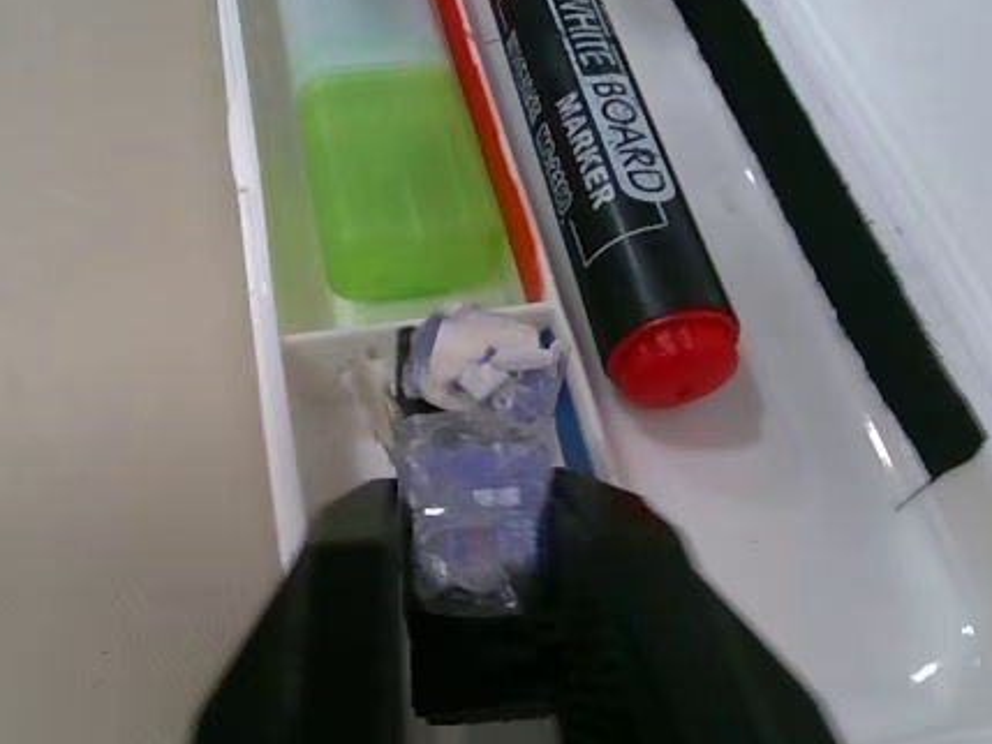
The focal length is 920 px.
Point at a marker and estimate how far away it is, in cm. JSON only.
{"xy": [662, 315], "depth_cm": 12.0}
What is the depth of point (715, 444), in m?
0.135
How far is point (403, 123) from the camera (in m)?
0.140
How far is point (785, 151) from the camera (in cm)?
14.8
